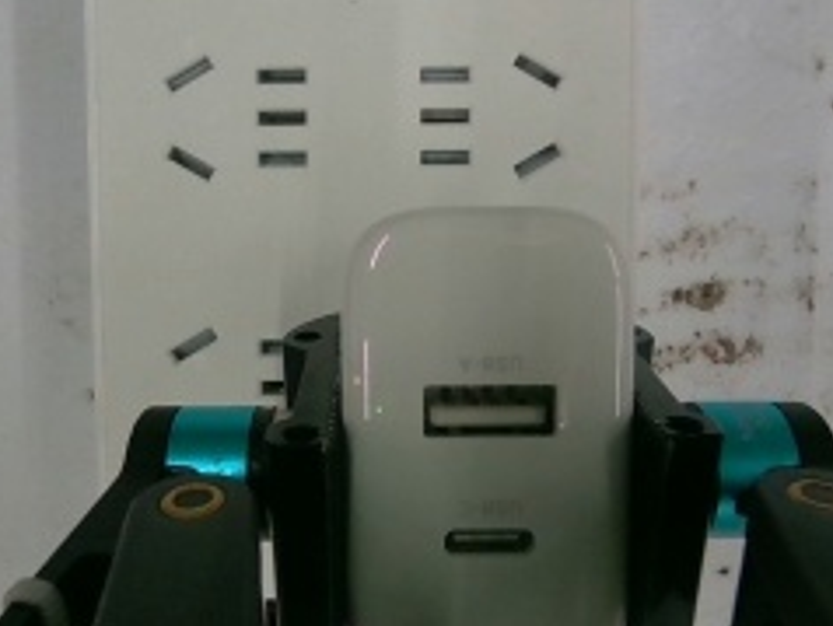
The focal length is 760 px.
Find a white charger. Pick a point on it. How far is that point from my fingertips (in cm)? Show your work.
Where the fingertips would meet: at (440, 375), depth ≈ 11.2 cm
White charger: at (488, 396), depth ≈ 8.2 cm
Ahead = object depth - fingertip depth = 8.2 - 11.2 = -3.0 cm
Right of the fingertips ≈ 0.3 cm
Down from the fingertips ≈ 0.1 cm
Total distance = √(ahead² + right² + down²) = √((-3.0)² + 0.3² + 0.1²) = 3.0 cm
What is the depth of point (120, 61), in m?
0.118
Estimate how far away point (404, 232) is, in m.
0.082
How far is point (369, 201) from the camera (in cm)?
11.9
